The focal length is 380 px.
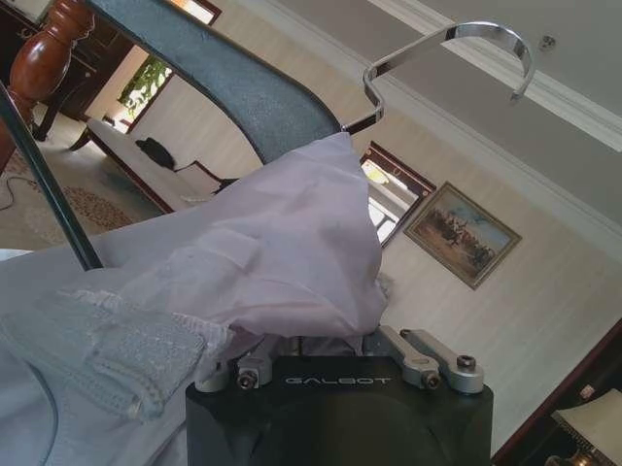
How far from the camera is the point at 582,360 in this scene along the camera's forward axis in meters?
3.070

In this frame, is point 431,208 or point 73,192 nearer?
point 73,192

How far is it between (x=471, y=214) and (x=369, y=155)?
108.0 centimetres

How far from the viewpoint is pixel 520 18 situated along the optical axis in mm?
2149

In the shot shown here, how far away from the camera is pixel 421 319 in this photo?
3446mm

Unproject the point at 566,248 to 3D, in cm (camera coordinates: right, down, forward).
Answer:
(221.4, 10.2, 321.5)

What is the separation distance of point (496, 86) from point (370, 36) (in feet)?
3.934

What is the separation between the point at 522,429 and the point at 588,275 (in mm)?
1397

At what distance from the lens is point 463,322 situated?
11.011 feet

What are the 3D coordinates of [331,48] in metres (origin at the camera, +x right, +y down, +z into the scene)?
(0.262, -1.952, 3.920)

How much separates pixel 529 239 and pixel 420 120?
145.6 cm

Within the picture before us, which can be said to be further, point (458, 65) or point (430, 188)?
point (430, 188)

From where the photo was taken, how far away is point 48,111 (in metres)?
3.203

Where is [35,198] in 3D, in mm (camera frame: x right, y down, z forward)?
(-1708, -238, 2373)

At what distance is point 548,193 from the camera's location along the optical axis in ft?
10.792

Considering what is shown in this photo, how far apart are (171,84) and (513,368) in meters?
4.525

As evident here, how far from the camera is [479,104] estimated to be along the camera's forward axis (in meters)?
2.979

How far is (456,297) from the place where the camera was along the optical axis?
133.60 inches

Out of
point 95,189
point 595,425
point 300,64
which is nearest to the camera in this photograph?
point 595,425

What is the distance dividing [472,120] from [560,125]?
87.0 centimetres

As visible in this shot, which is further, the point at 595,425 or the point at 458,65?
the point at 458,65

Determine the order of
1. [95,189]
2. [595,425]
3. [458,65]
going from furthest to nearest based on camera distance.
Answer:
[95,189]
[458,65]
[595,425]

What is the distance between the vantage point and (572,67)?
218.8 cm
